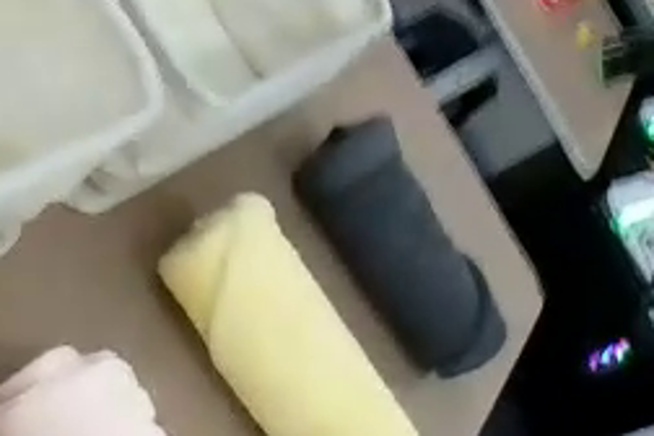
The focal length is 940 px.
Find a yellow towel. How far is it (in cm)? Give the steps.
Location: (281, 346)
Edge pixels: (245, 406), (352, 337)
Span in pixels = sqrt((352 - 245)**2 + (406 - 337)**2) = 127 px
Real span ~ 7.4 cm
Distance from the camera = focal length * real span / span in pixels = 940 * 7.4 / 127 = 54.8 cm
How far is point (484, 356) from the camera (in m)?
0.729
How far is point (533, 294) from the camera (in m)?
1.007
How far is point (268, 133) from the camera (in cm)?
70.3
